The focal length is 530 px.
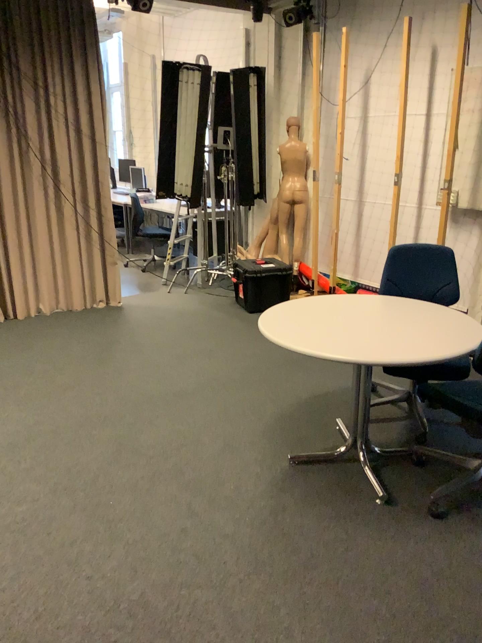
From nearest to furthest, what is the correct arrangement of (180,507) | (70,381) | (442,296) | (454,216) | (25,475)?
1. (180,507)
2. (25,475)
3. (442,296)
4. (70,381)
5. (454,216)

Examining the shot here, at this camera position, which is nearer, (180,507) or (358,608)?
(358,608)

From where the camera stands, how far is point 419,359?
2010mm

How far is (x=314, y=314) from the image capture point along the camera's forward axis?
2.51 meters

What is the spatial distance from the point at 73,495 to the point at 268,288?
2.89 metres

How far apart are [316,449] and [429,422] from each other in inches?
28.8

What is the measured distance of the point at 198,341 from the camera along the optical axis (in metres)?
4.23

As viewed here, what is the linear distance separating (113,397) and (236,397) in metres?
0.76

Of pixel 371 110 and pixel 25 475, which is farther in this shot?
pixel 371 110

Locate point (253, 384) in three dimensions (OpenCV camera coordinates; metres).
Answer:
(0.09, 0.46, 3.51)

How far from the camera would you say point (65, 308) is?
197 inches

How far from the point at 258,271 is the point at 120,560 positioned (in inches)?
128

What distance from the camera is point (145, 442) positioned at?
2.82 meters

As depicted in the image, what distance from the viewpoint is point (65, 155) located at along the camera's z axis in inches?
183

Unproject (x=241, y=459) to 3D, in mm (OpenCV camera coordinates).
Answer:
(5, 725, 2664)

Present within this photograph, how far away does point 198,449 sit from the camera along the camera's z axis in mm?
2758

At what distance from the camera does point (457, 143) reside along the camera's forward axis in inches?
156

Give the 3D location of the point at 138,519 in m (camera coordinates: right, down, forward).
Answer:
(-0.42, 0.86, 2.22)

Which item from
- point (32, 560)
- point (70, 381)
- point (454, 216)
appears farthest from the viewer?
point (454, 216)

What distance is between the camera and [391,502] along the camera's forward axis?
92.1 inches

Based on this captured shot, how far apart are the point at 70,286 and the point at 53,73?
6.01 ft

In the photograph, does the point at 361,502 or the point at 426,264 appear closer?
the point at 361,502

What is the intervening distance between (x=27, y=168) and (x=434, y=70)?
344 cm
